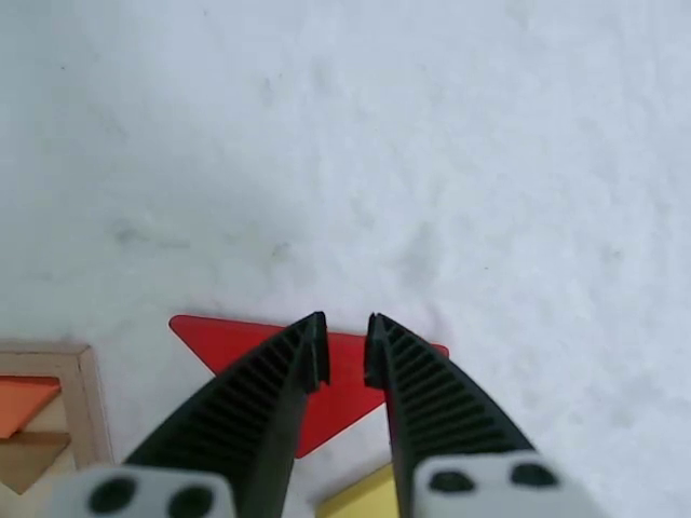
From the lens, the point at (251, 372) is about 4.1 in away.
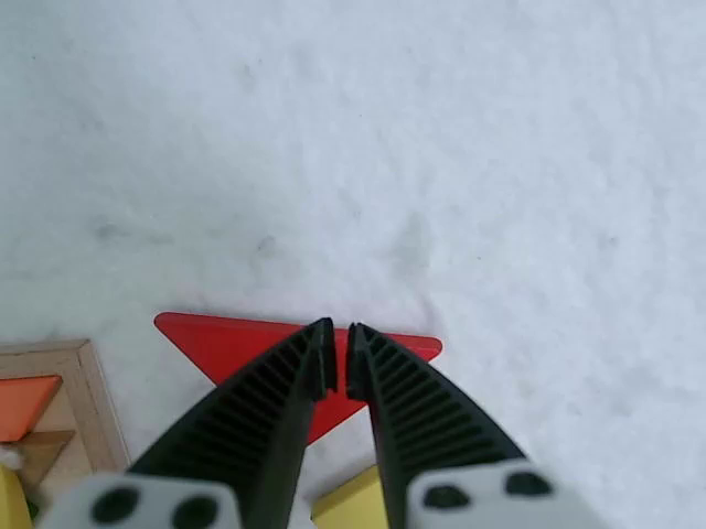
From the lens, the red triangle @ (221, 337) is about 6.5 in away.
